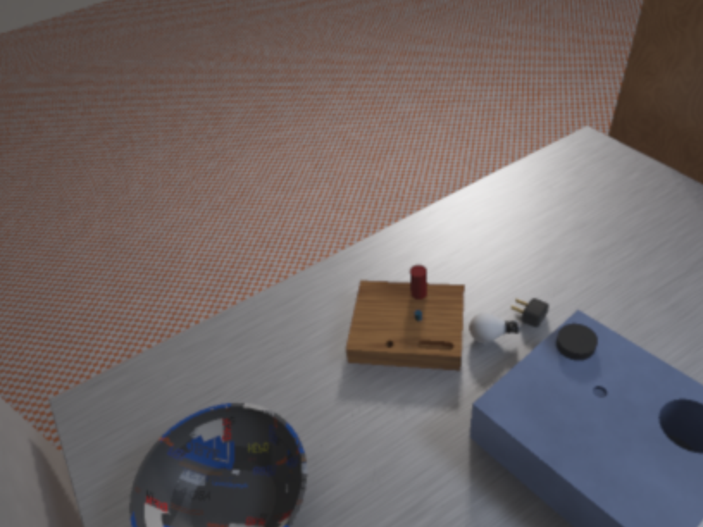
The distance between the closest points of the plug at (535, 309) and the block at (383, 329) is 2.2in.
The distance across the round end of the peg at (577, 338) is 1.5in.
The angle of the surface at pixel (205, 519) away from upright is 90°.
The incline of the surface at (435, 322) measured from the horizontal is 0°.
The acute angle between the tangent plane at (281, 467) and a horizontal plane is 46°.
